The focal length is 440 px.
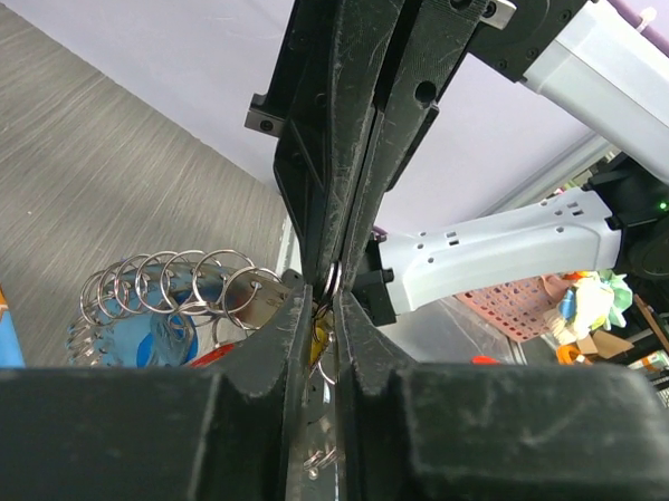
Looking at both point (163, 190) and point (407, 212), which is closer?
point (163, 190)

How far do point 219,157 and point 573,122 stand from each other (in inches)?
20.42

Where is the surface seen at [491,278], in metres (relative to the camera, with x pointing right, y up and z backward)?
(0.137, -0.024, -0.385)

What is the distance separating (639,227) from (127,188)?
18.80 inches

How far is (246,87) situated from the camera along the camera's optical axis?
2.032 ft

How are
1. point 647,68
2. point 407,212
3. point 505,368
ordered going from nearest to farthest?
point 505,368, point 647,68, point 407,212

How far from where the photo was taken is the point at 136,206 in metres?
0.455

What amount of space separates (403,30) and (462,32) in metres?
0.020

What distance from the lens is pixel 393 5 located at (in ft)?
0.471

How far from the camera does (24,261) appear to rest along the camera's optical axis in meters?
0.343

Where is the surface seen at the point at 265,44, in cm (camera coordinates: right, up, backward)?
(-9.3, 27.8, -58.2)

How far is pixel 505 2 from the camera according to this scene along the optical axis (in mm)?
166

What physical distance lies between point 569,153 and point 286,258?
1.502 ft

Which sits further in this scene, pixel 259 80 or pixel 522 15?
pixel 259 80

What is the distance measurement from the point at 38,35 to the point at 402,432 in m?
0.655

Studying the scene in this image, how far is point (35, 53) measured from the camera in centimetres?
48.9

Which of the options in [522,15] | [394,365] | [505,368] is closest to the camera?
[505,368]

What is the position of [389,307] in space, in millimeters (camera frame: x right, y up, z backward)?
(49, -51, -395)

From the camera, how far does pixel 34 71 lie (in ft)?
1.543

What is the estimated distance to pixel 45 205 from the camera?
38.4 centimetres

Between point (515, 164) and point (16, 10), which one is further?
point (515, 164)

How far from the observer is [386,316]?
0.401 m

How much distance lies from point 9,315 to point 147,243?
150 mm
